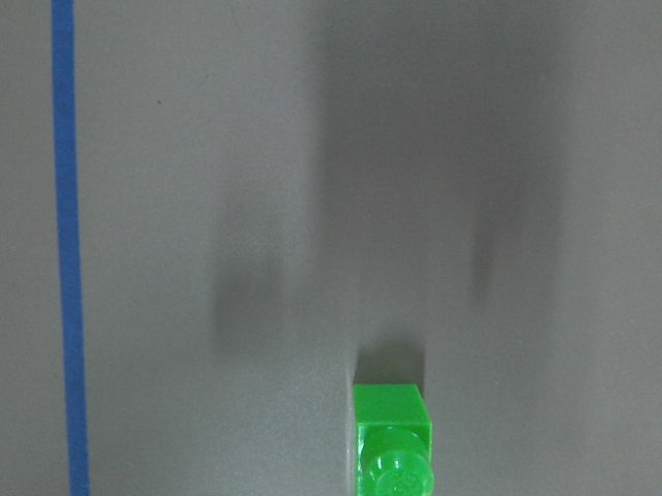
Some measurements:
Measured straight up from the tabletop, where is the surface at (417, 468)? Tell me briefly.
Its height is 2.0 in.

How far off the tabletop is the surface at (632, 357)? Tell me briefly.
It's 0.0 in up.

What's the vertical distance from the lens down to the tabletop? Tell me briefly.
The camera is at 8.7 in.

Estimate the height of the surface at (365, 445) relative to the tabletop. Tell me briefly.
Its height is 1.5 in.

